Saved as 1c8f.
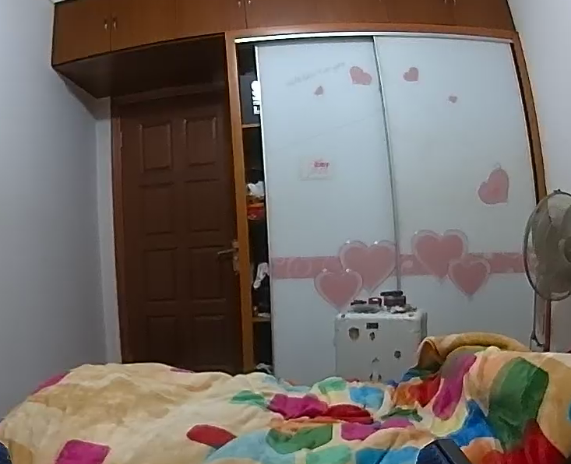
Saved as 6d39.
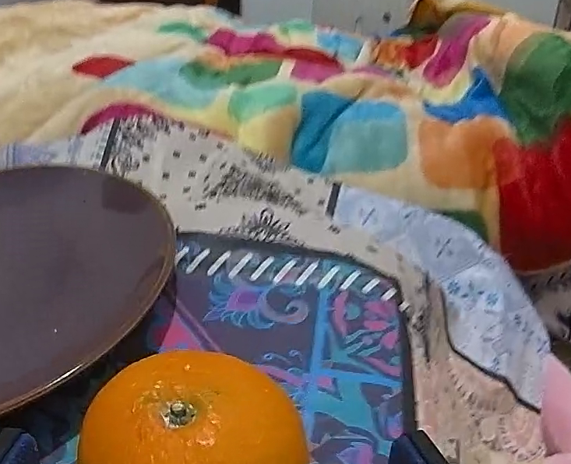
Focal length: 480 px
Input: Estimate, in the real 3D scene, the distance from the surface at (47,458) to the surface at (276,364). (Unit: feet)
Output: 0.3 ft
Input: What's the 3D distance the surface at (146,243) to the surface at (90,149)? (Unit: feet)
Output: 0.8 ft
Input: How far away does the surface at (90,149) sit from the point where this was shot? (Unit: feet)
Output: 1.3 ft
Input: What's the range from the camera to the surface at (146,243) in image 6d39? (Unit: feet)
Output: 0.7 ft
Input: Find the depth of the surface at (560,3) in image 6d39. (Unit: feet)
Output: 5.0 ft
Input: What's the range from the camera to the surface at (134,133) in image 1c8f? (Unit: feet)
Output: 9.9 ft
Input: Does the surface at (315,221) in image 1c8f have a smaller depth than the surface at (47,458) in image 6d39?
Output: no
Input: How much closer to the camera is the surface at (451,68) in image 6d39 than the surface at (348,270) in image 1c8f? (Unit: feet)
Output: 5.1 ft
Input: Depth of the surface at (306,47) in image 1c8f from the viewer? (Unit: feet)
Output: 7.8 ft
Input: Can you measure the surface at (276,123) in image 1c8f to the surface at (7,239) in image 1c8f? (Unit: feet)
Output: 4.6 ft
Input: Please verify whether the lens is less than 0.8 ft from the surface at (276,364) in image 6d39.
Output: yes
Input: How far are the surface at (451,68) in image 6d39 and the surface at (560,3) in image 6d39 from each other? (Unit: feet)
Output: 4.4 ft
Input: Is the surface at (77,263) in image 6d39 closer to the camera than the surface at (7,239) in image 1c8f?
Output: yes
